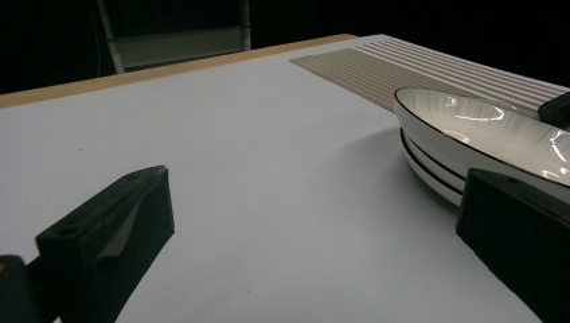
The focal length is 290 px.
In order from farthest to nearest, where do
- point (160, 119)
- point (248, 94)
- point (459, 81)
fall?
point (459, 81) > point (248, 94) > point (160, 119)

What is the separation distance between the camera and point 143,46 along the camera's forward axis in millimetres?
1480

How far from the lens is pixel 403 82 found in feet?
1.448

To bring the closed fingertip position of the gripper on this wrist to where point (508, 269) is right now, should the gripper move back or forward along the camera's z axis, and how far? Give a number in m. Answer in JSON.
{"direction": "back", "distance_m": 0.039}

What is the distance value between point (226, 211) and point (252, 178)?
4.3cm

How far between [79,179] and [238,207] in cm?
13.8

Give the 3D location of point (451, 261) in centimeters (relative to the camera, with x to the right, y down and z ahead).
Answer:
(11.3, 6.8, 19.8)

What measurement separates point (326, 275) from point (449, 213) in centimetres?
12.2

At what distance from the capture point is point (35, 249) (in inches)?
7.39

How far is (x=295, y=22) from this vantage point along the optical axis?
1513mm

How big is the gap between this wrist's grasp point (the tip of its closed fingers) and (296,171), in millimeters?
152

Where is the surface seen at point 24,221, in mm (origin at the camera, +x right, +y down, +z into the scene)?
(-185, 42, 206)

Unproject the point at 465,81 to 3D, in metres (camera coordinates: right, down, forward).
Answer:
(0.287, -0.128, 0.461)

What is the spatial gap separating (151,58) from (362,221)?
1.626 meters

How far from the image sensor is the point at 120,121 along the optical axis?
0.319 meters

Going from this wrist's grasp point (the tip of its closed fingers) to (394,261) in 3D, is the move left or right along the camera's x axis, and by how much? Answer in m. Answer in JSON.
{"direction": "right", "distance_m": 0.064}

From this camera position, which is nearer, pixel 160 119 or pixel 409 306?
pixel 409 306

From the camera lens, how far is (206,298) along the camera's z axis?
0.555 feet

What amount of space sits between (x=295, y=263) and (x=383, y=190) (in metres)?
0.108

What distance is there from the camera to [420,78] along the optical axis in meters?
0.457

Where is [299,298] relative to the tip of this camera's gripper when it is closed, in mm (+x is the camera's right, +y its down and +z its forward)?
(-1, 73, 59)

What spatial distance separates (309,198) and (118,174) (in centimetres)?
16.5

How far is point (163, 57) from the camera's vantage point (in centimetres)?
156.0

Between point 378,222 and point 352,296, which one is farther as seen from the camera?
point 378,222

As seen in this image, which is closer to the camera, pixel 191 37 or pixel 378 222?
pixel 378 222

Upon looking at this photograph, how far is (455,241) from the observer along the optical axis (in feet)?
0.697

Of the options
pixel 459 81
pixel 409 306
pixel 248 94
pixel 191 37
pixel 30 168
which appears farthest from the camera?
pixel 191 37
